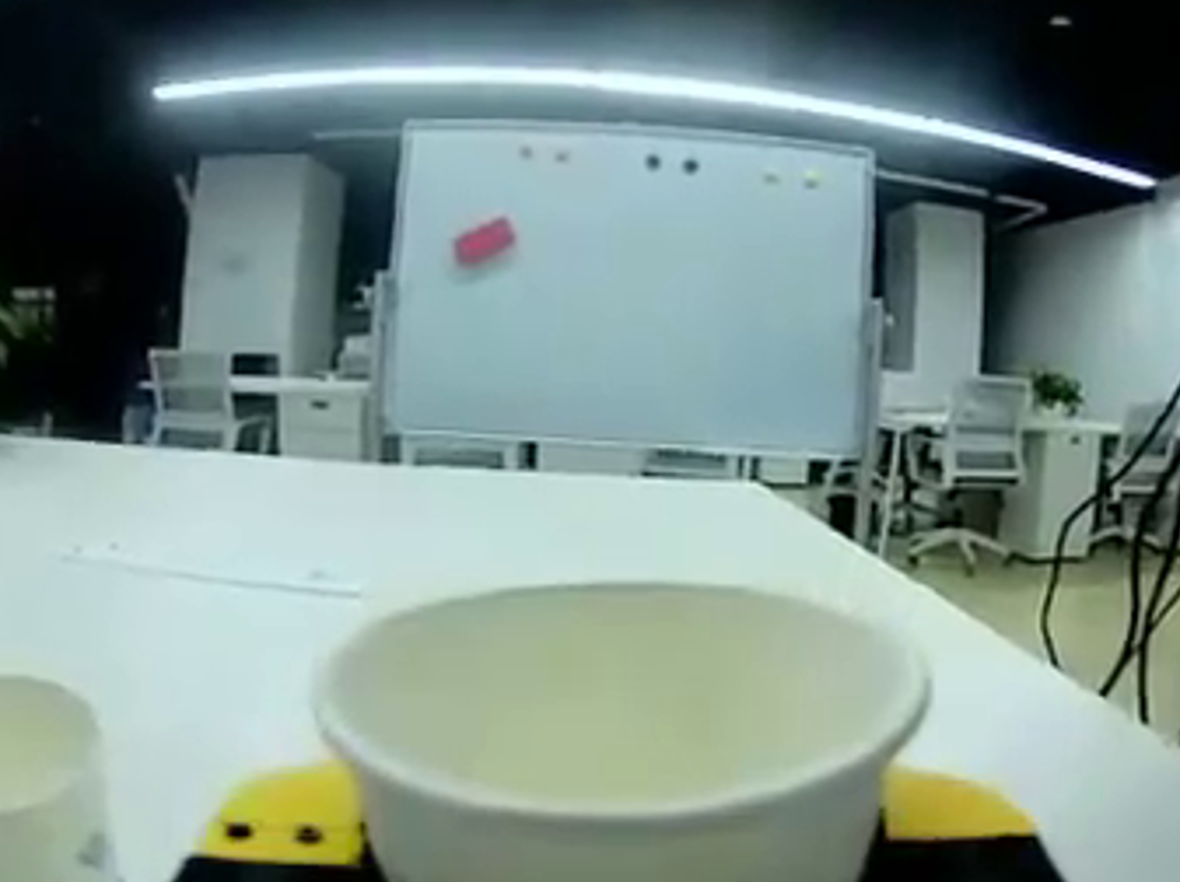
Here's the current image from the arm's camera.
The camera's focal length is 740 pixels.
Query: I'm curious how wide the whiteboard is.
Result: ~58.6 cm.
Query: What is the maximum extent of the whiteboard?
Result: ~88.7 cm.
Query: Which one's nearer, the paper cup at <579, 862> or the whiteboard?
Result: The paper cup.
